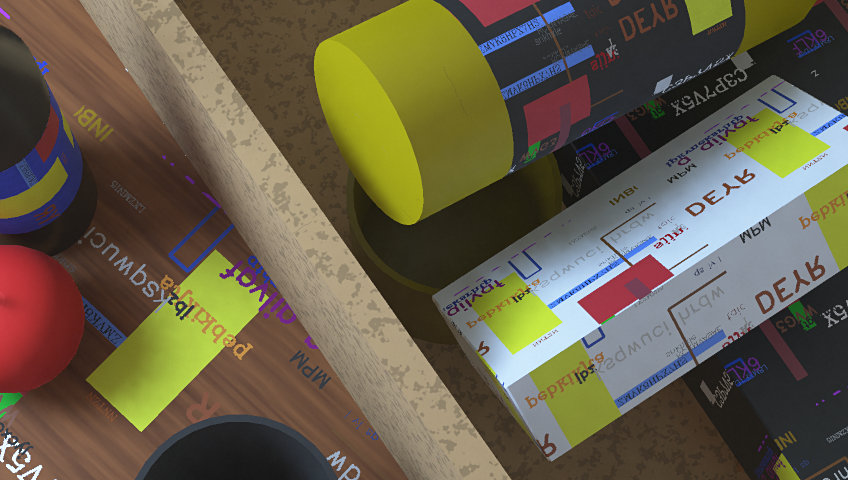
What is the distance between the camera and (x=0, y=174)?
29.59 inches

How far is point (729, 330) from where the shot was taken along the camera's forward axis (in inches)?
27.25

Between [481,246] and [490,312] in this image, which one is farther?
[481,246]

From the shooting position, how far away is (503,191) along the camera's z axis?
2.825 ft

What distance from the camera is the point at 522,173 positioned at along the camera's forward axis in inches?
33.13

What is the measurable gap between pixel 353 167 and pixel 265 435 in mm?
121

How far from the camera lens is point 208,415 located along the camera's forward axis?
2.744ft

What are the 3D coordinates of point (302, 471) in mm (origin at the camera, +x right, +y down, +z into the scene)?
(-51, 97, 775)

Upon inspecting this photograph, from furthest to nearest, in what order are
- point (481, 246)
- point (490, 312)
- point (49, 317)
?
point (481, 246) → point (49, 317) → point (490, 312)

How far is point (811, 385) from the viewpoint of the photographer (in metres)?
0.73

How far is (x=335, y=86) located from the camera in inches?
27.51

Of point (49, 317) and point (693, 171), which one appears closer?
point (693, 171)

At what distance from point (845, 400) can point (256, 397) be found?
0.868 feet

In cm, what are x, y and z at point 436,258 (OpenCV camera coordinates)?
(0.6, 0.8, 85.1)

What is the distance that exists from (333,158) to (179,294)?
0.315 feet

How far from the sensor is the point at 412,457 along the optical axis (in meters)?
0.76

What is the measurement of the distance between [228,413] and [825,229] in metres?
0.29

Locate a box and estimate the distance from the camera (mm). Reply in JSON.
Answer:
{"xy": [659, 265], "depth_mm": 688}
